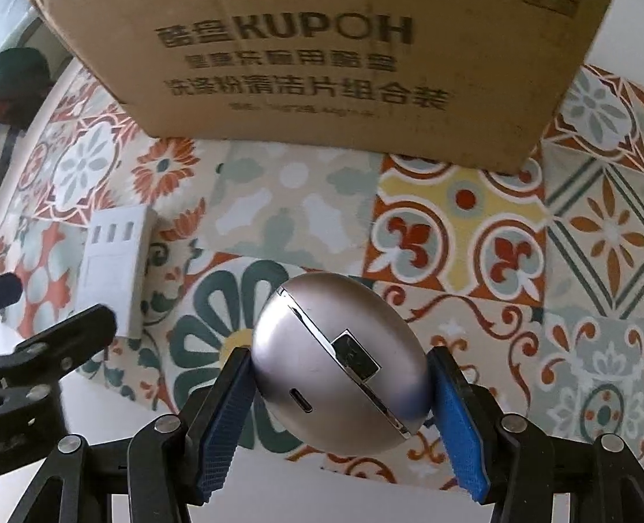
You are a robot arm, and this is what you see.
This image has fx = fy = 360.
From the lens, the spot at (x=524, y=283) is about 15.1 cm away.
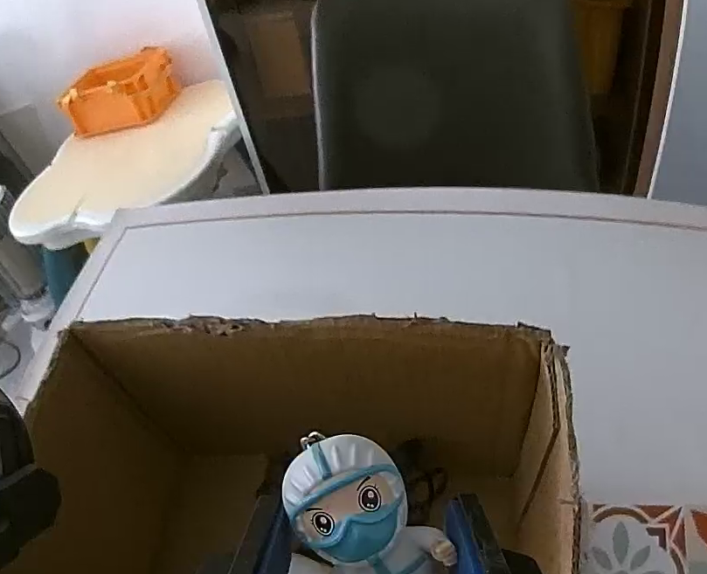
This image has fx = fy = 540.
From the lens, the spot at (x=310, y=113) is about 114.3 cm away.
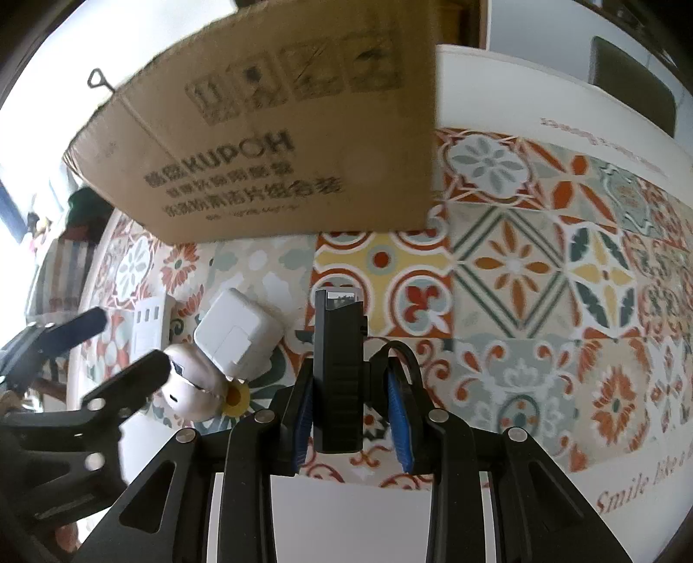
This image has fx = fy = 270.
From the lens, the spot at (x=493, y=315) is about 14.6 cm away.
